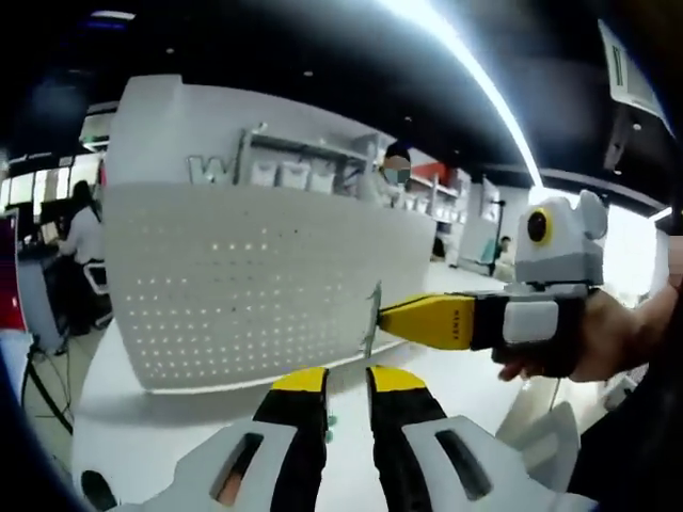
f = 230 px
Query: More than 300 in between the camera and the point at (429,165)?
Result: No.
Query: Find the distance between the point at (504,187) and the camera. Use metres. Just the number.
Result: 4.432
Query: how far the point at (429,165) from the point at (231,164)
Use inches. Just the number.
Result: 138.3
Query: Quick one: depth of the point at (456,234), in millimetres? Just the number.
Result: 4451
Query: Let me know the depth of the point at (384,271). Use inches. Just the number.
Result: 20.0
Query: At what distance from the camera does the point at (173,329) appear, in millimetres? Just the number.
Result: 275
